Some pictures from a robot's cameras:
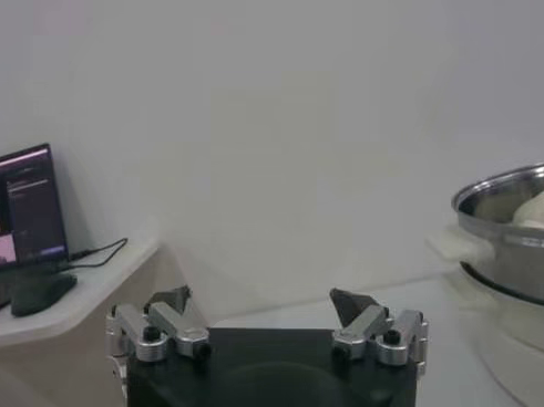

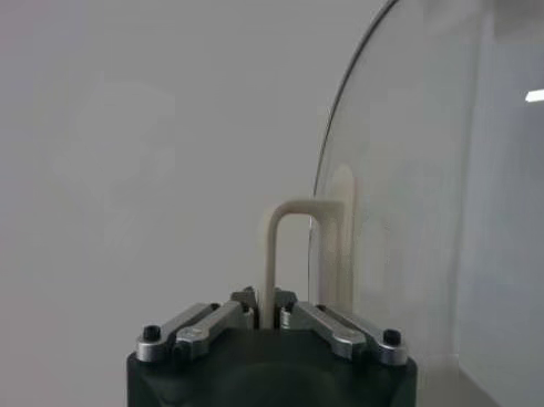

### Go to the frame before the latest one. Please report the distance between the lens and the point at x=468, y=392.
approximately 0.446 metres

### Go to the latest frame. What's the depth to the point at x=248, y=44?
approximately 0.574 metres

